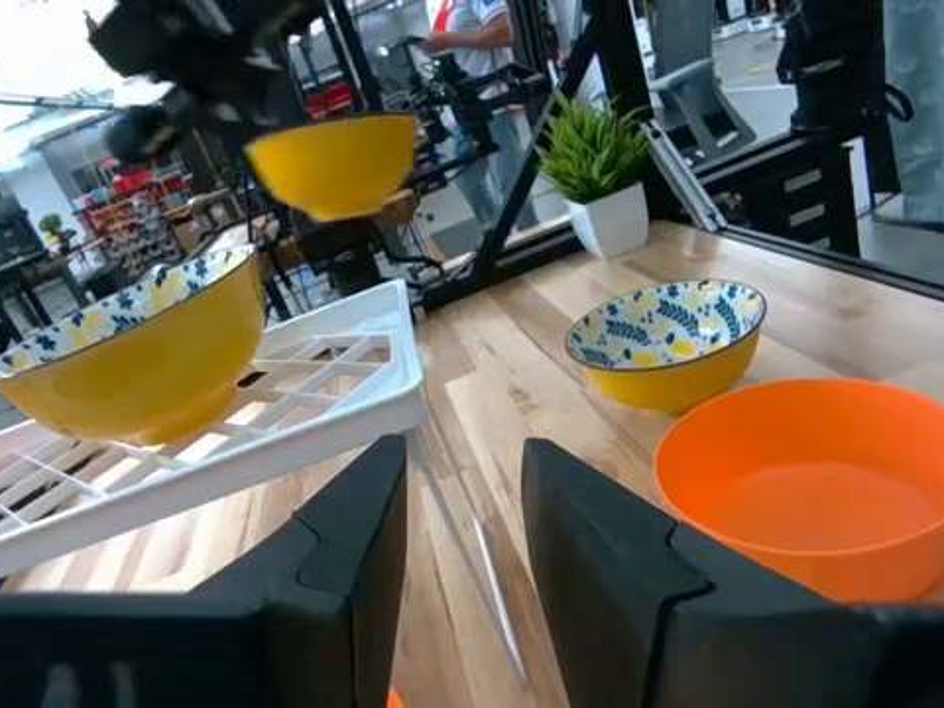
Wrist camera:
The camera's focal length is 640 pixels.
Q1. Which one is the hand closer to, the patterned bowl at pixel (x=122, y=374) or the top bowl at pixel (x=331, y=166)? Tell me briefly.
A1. The patterned bowl, it's closer.

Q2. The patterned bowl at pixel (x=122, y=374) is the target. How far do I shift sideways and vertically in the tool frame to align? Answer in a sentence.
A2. It's 120 mm left and 30 mm down in the gripper's frame.

